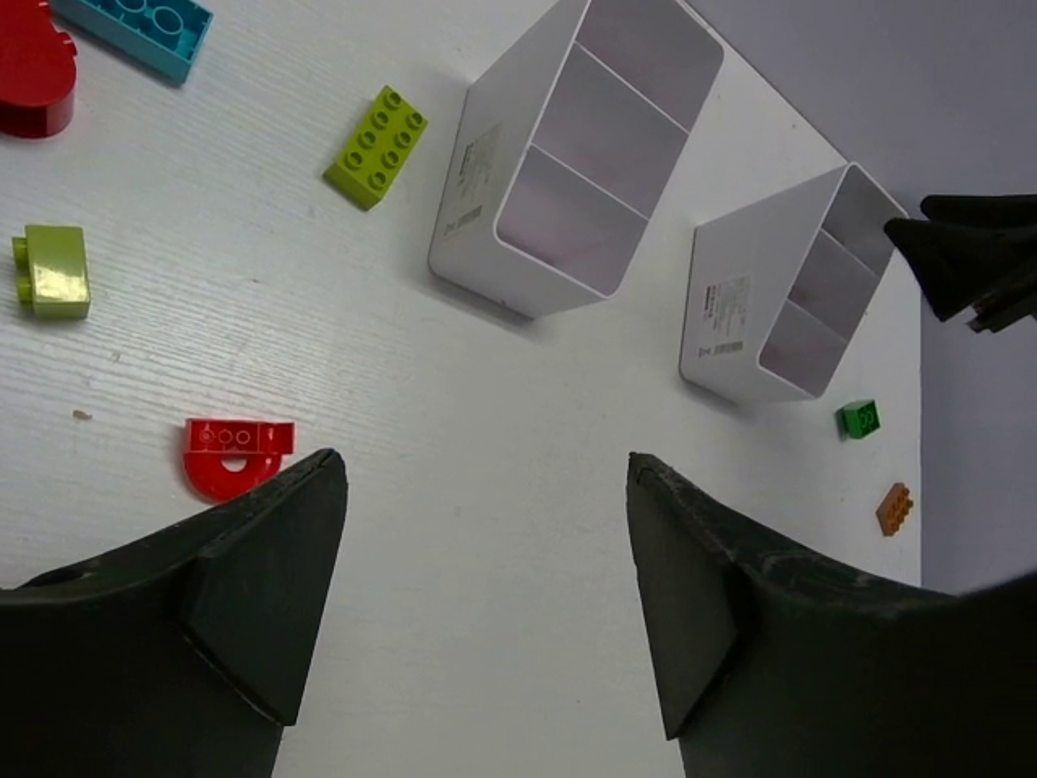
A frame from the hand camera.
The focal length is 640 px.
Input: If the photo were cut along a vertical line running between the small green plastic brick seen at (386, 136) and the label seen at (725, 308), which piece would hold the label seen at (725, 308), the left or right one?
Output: right
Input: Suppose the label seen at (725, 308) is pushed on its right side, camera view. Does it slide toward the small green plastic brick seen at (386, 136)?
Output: yes
